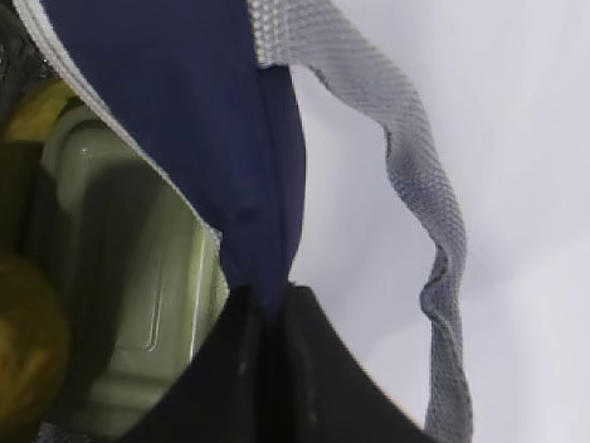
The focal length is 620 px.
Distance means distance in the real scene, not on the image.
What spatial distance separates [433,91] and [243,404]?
30.5 centimetres

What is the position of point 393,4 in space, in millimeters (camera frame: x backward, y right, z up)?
(-355, 57, 125)

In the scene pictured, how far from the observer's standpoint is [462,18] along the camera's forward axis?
1.178ft

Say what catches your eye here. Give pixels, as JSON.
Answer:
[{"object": "pale green lunch box", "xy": [140, 283]}, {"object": "yellow banana", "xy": [38, 112]}]

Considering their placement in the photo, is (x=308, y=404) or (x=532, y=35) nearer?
(x=308, y=404)

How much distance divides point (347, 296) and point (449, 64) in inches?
5.72

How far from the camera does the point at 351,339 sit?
342mm

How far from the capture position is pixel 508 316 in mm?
353

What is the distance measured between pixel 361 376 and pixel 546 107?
320 mm

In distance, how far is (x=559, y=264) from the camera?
1.175ft

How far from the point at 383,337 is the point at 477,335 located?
53mm

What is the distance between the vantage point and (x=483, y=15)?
36.0 cm

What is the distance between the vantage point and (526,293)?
35.5 cm

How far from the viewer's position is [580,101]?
0.365 m

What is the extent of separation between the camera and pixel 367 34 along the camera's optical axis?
13.88 inches

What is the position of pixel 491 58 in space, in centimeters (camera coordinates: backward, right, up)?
(-36.0, 11.3, 9.5)
